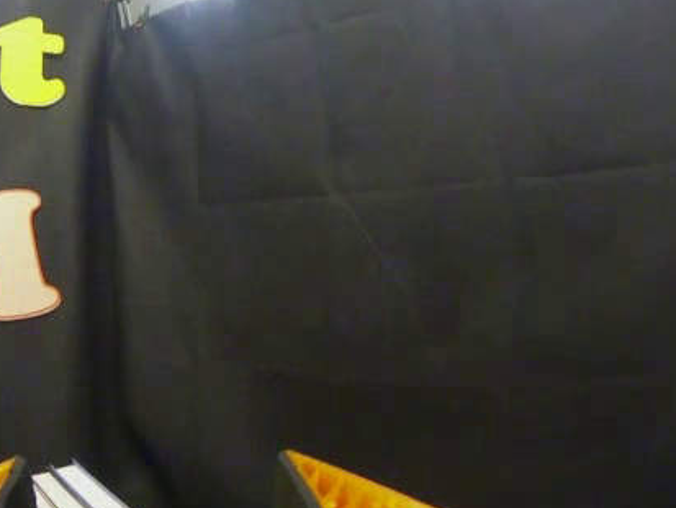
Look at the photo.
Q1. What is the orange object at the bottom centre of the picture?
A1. A gripper finger

Q2. Give me the range from the camera to point column 200, row 236.
A2. 104.2cm

Q3. Compare the depth of the black cloth wall near column 490, row 200 and point column 195, row 166; which is closer to the camera?
A3. The black cloth wall near column 490, row 200

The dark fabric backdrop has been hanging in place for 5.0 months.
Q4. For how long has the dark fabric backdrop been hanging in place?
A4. The dark fabric backdrop has been hanging in place for 5.0 months.

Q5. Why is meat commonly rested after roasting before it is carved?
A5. Resting helps the meat retain its juices when it is carved.

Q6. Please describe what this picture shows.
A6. The picture shows a dark, creased cloth backdrop with parts of two decorative shapes at the left and orange gripper fingers along the bottom edge.

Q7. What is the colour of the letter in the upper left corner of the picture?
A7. Yellow-green

